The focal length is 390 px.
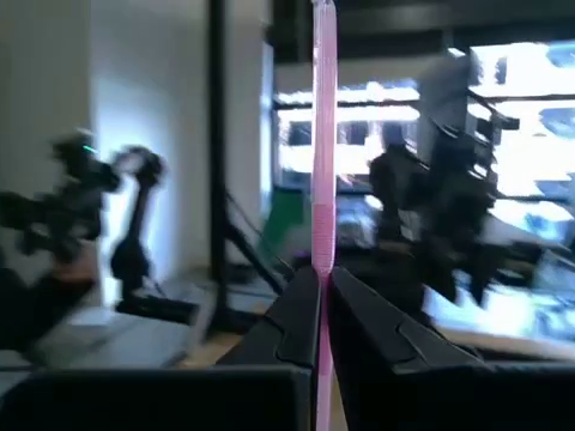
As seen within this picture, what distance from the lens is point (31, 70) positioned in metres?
2.324

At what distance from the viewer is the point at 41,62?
231.1cm

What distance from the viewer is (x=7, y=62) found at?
233.5 cm

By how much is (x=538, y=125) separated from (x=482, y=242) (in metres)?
3.293

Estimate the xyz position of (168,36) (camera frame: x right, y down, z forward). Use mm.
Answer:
(-883, -1325, 2846)

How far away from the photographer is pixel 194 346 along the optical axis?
2.478ft

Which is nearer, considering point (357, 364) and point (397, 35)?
point (357, 364)

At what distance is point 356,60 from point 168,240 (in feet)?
7.253

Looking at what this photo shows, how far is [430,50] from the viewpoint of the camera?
324.0cm

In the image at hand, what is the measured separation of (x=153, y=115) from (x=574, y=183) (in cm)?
324.1

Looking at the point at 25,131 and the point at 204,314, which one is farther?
the point at 25,131

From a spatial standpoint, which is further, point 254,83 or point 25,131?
point 254,83

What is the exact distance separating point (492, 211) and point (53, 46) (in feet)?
8.783

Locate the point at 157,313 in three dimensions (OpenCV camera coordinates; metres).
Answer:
(-0.298, 0.224, 0.882)

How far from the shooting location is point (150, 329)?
2.726 feet

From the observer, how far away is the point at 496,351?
2.434 ft

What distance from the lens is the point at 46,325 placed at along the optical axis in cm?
62.1
